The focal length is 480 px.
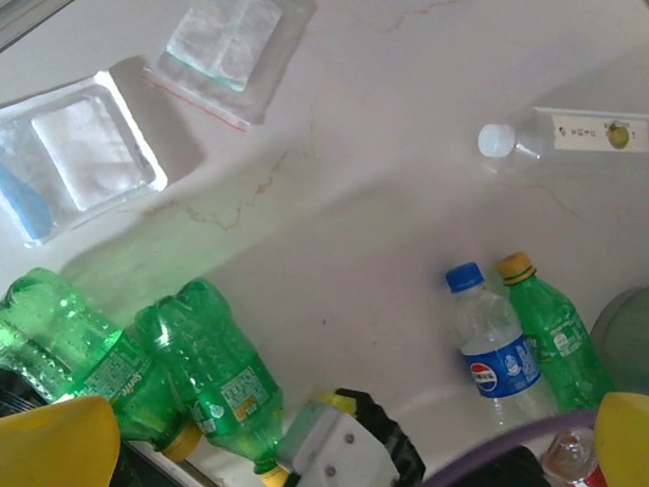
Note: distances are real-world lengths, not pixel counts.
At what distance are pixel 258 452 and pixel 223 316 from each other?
3.84 inches

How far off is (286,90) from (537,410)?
0.366 m

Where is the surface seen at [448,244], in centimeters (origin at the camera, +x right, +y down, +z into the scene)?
(11.7, 0.1, 44.9)

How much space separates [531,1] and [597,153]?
0.191m

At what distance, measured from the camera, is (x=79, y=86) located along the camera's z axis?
1.185 ft

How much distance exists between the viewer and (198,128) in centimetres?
38.9

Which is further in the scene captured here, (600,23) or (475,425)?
(600,23)

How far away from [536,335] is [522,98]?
24.7 cm

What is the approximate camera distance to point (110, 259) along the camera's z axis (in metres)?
0.361

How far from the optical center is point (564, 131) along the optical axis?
43.2 centimetres

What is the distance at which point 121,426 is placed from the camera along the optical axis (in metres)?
0.307

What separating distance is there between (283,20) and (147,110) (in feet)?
0.469

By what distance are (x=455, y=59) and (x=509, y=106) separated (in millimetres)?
75

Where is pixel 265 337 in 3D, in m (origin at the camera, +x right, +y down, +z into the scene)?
(-0.047, 0.076, 0.391)

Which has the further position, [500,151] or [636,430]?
[500,151]

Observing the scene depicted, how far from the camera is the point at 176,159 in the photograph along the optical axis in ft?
1.251

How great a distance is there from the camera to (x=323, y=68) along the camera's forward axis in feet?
1.399

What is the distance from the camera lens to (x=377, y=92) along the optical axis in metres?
0.440

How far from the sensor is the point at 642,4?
56.5 cm

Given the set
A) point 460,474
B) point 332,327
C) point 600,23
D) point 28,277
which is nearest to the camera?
point 460,474

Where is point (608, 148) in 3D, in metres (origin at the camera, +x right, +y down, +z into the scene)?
(0.274, -0.092, 0.447)

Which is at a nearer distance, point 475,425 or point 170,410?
point 170,410

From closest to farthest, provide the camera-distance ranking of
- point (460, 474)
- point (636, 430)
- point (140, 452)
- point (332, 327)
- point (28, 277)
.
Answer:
point (636, 430) < point (460, 474) < point (28, 277) < point (140, 452) < point (332, 327)
